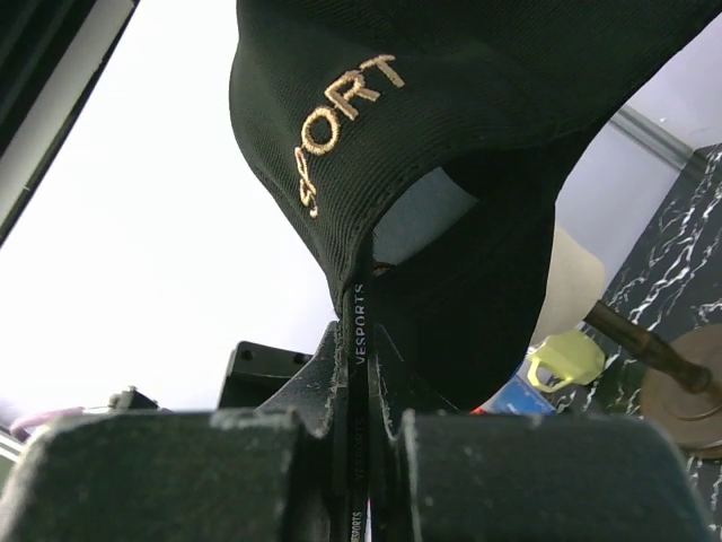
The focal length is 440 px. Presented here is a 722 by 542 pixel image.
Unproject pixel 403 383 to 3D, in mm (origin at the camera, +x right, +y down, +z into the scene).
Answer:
(8, 23, 93)

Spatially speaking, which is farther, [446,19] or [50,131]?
[50,131]

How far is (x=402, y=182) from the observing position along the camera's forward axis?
104 millimetres

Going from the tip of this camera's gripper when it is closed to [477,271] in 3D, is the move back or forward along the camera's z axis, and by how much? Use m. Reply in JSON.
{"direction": "forward", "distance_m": 0.019}

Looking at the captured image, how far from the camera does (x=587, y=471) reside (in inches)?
1.23

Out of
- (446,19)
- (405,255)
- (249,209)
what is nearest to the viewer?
(446,19)

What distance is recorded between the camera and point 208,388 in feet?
2.561

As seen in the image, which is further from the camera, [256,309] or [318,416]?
[256,309]

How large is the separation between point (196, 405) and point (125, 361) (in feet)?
0.479

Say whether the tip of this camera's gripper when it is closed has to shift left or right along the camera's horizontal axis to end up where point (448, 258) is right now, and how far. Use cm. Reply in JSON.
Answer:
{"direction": "right", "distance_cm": 3.3}

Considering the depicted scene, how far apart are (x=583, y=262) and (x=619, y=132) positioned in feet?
1.597

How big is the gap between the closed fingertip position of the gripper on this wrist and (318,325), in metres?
0.638

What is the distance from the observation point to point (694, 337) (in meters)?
0.523

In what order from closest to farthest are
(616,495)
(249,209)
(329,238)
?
(616,495) → (329,238) → (249,209)

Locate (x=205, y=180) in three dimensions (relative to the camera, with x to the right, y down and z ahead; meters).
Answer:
(-0.273, -0.163, 0.753)

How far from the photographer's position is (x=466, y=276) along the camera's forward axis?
0.168 m

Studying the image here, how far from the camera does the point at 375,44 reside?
0.430ft

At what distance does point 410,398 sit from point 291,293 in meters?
0.701

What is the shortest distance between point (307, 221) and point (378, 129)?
34 millimetres

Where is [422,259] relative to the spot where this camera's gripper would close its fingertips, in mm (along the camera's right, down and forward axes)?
(24, -26, 20)

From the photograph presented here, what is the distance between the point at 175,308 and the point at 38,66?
1983mm

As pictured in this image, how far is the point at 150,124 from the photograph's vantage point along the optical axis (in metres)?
0.742

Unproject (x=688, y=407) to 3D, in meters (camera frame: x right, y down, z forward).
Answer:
(0.353, 0.143, 0.476)

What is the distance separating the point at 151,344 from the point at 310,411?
2.587 feet

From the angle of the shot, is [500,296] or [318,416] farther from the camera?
[500,296]

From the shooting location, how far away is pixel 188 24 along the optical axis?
2.396ft

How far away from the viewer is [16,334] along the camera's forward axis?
2.488 ft
